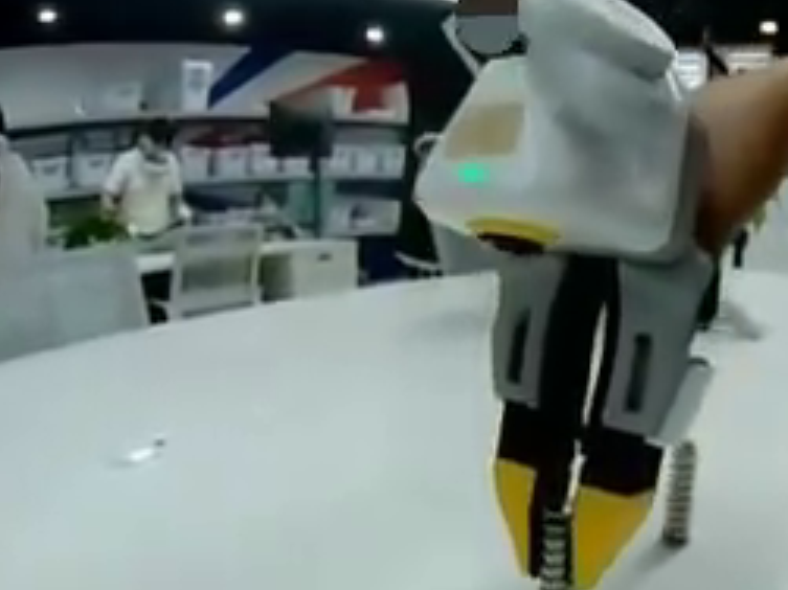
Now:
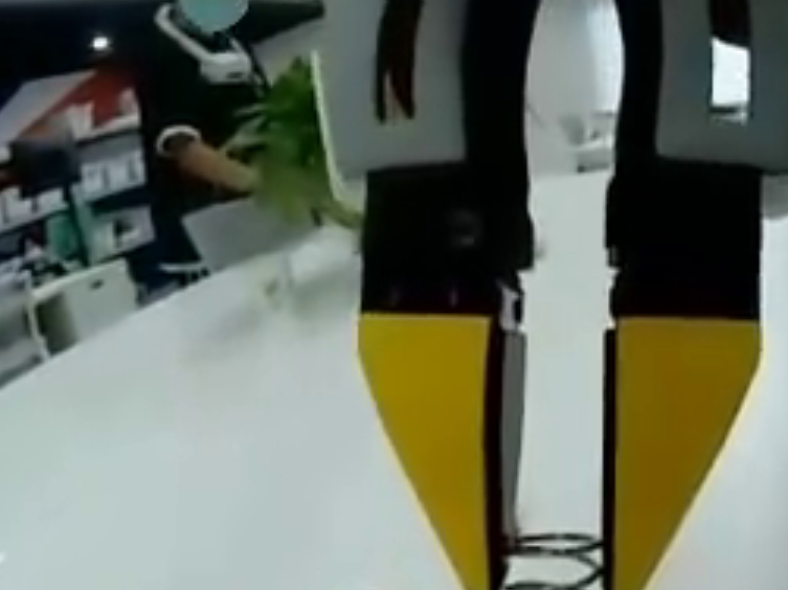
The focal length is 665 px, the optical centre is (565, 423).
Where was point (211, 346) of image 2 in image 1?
[437, 336]
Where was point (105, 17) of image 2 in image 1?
[383, 12]
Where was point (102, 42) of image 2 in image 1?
[376, 35]
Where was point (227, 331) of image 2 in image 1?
[454, 327]
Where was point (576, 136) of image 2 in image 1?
out of view
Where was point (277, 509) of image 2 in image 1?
[477, 474]
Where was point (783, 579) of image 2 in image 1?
out of view
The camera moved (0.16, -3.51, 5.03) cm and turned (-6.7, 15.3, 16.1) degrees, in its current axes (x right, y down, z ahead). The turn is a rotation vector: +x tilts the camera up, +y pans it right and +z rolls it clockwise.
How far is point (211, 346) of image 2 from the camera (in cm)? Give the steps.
Match in image 1: (437, 336)
Lens distortion: too large to triangulate
Depth: about 73.3 cm
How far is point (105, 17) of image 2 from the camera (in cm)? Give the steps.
Match in image 1: (383, 12)
Lens distortion: too large to triangulate
Depth: about 333.4 cm
